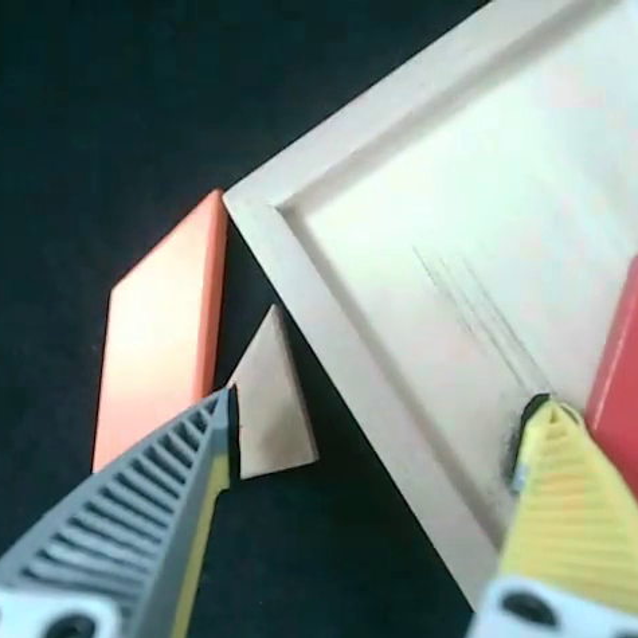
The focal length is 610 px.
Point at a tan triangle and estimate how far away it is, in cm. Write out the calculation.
Location: (269, 404)
Endpoints: (250, 343), (280, 470)
Span in the image = √((280 - 250)² + (470 - 343)²) = 130 px
Physical span ≈ 2.8 cm
Depth = focal length · physical span / span in the image = 610 · 2.8 / 130 = 13.1 cm
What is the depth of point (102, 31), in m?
0.161
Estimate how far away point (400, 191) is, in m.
0.132
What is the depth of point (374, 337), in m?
0.130
